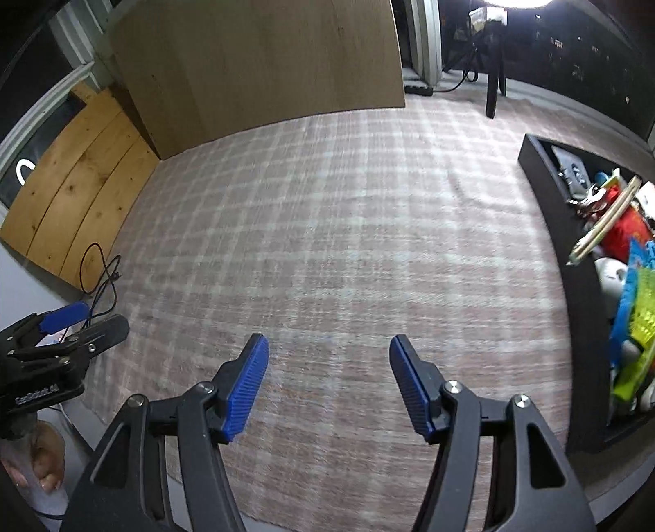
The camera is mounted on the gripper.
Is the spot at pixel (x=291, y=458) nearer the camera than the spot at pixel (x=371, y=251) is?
Yes.

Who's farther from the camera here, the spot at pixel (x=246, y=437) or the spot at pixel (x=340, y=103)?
The spot at pixel (x=340, y=103).

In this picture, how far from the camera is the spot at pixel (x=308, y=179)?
29.9 centimetres.

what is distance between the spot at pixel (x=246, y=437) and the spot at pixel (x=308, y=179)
29.3 centimetres.

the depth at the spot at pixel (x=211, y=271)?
27.2 centimetres.

